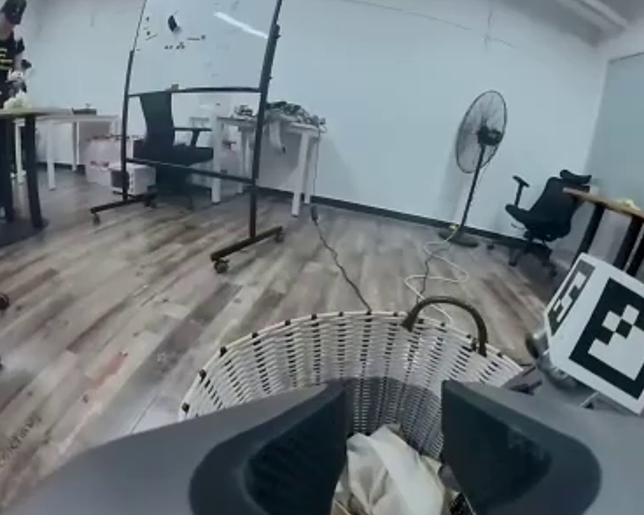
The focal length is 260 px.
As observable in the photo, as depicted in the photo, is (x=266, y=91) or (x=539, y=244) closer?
(x=266, y=91)

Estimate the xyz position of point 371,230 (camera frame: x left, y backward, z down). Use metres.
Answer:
(-0.408, -2.167, -0.229)

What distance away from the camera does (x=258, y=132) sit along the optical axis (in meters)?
1.215

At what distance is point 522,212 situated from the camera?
1838mm

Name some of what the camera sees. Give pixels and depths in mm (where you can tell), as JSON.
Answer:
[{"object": "whiteboard", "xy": [212, 27]}, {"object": "clothes", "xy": [387, 507]}, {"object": "basket", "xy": [293, 359], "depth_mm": 374}]

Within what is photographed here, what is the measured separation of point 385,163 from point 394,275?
5.012ft

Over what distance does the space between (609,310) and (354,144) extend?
2676 mm

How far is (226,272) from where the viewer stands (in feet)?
4.129

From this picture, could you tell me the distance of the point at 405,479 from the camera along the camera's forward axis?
311mm

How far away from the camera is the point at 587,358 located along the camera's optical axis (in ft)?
0.284

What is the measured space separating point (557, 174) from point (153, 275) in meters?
3.495

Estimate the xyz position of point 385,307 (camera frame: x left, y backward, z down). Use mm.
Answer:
(-273, -1118, 220)

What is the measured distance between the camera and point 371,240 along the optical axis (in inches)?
75.79

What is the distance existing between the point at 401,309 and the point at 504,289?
84.3 centimetres

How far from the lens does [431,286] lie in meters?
1.348

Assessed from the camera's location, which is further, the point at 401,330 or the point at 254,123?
the point at 254,123

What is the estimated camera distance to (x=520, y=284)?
1497 millimetres

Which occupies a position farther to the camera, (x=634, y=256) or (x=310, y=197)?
(x=310, y=197)
